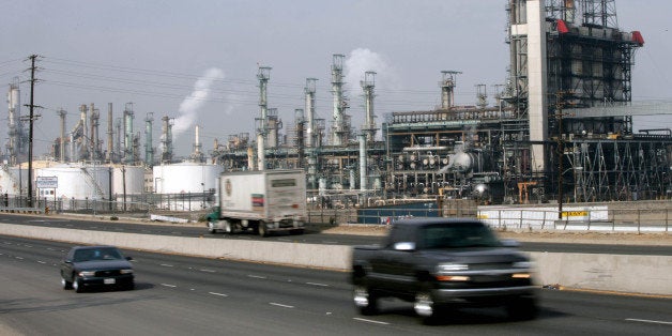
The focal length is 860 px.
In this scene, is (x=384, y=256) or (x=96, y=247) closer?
(x=384, y=256)

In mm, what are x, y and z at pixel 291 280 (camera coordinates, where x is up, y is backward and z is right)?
(-3513, -26688, -1382)

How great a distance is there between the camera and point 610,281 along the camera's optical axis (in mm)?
20359

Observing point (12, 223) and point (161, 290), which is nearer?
point (161, 290)

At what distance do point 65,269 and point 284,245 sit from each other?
36.3 feet

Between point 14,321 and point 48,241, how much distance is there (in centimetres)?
4324

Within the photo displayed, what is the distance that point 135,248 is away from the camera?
49719 millimetres

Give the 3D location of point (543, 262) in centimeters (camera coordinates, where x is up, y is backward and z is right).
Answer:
(-247, -2233, 539)

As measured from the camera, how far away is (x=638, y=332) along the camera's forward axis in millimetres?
13117

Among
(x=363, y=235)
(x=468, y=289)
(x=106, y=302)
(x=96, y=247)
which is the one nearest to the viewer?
(x=468, y=289)

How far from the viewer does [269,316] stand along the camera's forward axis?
57.0 ft

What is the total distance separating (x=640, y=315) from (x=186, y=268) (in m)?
22.5

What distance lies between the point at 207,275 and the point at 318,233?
24.5 metres

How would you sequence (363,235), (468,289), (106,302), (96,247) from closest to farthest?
(468,289)
(106,302)
(96,247)
(363,235)

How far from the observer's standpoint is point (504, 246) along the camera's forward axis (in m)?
14.5

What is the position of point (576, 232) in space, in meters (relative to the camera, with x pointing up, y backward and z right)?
(-3.54, -46.84, 13.12)

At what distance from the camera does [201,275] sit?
30.5m

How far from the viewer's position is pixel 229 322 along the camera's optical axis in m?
16.5

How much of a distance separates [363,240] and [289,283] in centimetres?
2013

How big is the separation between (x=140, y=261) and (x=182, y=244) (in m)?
5.47

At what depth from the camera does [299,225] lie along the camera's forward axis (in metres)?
52.3

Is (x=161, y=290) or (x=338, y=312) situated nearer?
(x=338, y=312)

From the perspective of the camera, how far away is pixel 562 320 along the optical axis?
14.8 m
